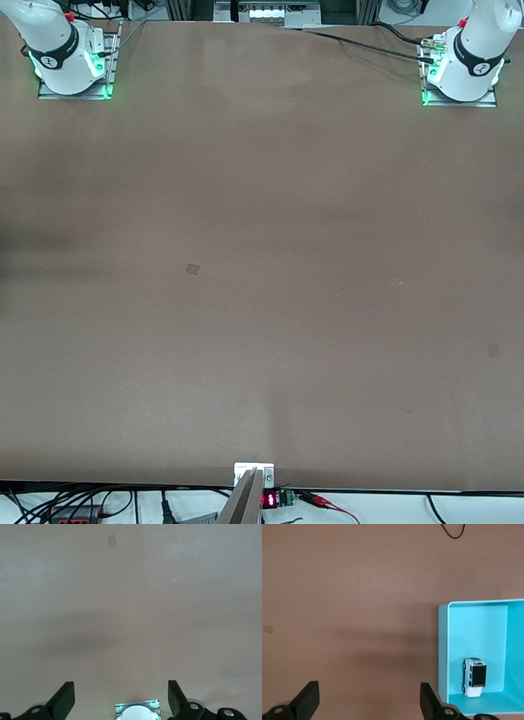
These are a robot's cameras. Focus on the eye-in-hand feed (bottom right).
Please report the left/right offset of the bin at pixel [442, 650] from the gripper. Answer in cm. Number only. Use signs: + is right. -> +18.9
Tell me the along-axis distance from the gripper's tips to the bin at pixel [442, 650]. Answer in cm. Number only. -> 33.1
